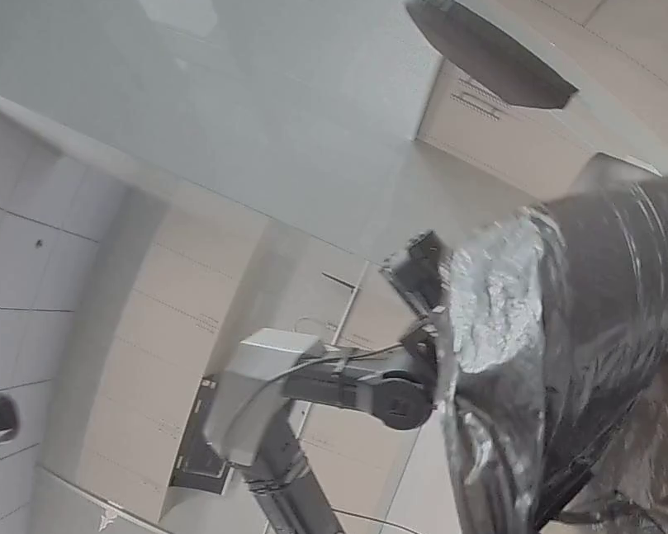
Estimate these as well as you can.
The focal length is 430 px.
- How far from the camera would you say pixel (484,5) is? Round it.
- About 0.37 metres.
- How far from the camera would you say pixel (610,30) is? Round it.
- About 0.62 metres.
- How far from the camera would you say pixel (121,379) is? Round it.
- About 3.08 metres.
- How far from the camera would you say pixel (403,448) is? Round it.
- About 2.75 metres.
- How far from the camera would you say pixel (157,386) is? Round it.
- About 3.06 metres.
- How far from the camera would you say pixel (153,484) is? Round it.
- About 2.98 metres.
